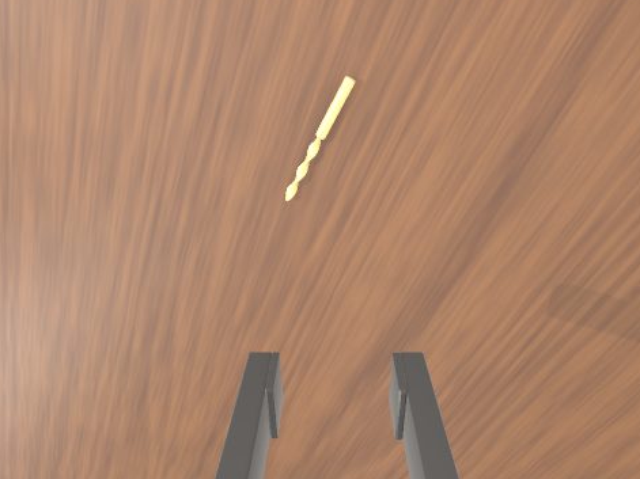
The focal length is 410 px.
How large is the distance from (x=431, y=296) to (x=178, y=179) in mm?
152

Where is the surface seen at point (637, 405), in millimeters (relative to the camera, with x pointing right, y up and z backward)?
(181, -94, -231)

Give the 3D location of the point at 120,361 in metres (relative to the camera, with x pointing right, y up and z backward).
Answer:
(-0.144, -0.088, -0.297)

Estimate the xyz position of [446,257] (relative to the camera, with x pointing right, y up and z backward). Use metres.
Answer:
(0.066, -0.009, -0.214)

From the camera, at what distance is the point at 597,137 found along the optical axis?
0.18 m

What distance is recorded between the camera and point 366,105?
0.19 meters

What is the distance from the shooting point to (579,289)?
20.8cm

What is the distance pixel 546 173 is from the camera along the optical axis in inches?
7.34

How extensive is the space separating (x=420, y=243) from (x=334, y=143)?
0.222ft

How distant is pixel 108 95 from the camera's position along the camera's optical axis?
0.690ft

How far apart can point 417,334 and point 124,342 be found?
20.0 centimetres

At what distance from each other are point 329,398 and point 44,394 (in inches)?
9.27

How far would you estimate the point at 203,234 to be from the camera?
0.24 m

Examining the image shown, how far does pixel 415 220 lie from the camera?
0.683 ft

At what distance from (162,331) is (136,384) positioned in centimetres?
6.2

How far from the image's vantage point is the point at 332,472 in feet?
1.01

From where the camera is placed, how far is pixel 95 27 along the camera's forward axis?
7.74 inches
